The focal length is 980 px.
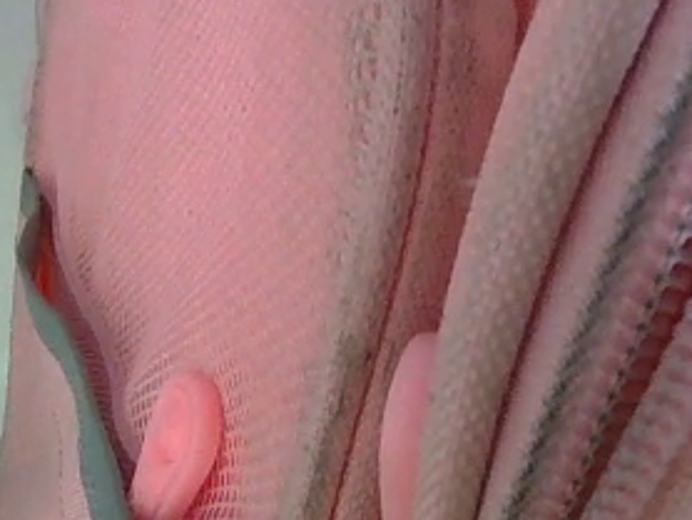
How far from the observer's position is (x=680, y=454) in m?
0.07

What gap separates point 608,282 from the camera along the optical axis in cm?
6.7

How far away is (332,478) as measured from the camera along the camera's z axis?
0.09m

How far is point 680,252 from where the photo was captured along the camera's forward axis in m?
0.07

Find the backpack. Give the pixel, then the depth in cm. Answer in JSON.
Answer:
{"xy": [643, 262], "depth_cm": 6.6}

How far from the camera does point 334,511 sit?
92 mm

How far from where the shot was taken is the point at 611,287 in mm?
67

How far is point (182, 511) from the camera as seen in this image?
120 millimetres

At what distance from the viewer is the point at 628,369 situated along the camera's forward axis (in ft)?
0.22
